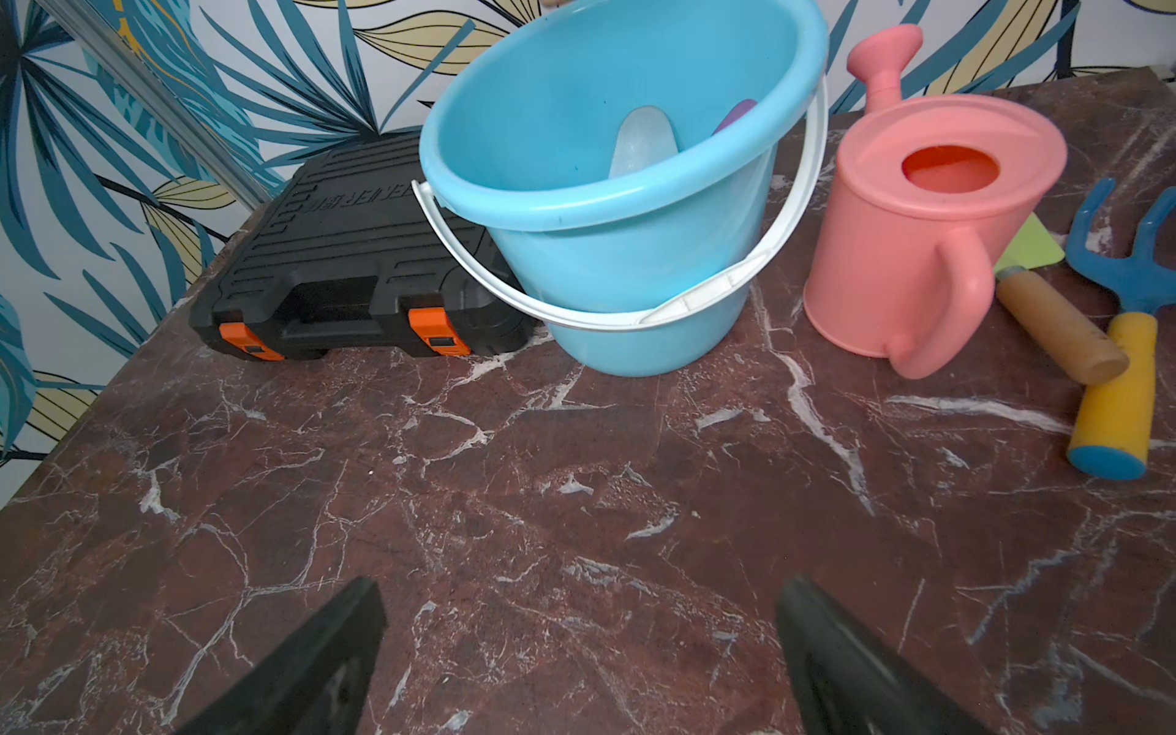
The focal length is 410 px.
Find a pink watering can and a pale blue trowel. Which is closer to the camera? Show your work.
Pink watering can: pixel (909, 255), depth ≈ 22.1 cm
Pale blue trowel: pixel (643, 144), depth ≈ 32.4 cm
Depths: 22.1 < 32.4
Closer: pink watering can
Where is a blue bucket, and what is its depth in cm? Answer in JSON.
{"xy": [637, 305], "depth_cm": 23.8}
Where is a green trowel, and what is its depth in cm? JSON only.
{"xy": [1056, 330], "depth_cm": 24.0}
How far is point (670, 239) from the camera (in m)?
0.201
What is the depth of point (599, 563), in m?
0.267
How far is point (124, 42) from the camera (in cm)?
56.8
